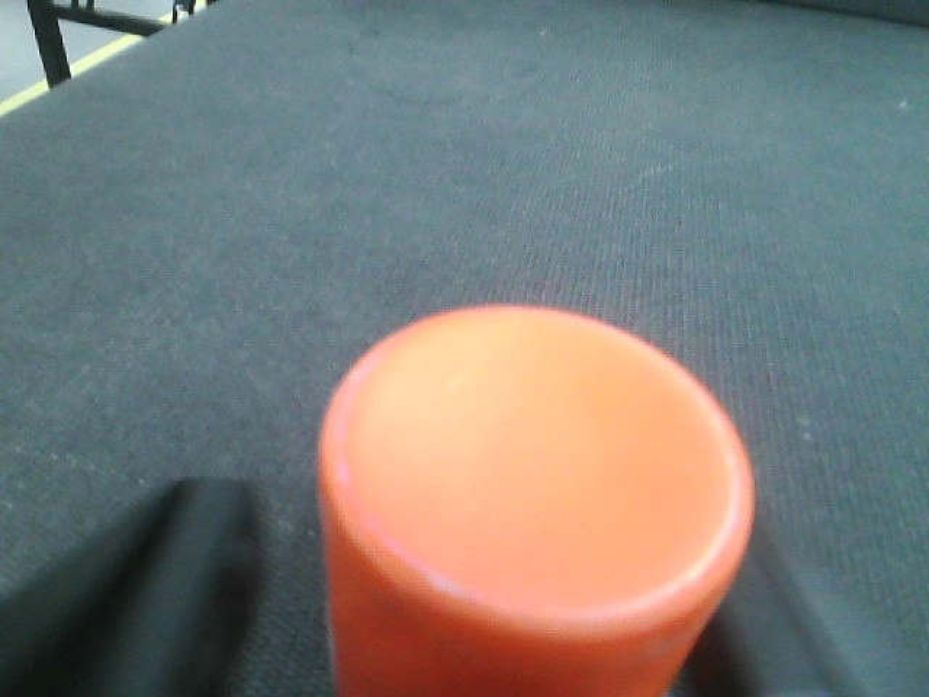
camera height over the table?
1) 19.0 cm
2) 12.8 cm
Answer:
2) 12.8 cm
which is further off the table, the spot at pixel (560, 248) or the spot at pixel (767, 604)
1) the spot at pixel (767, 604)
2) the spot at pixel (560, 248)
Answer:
1) the spot at pixel (767, 604)
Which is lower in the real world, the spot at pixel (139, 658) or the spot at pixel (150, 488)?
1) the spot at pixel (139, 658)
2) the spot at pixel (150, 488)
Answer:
2) the spot at pixel (150, 488)
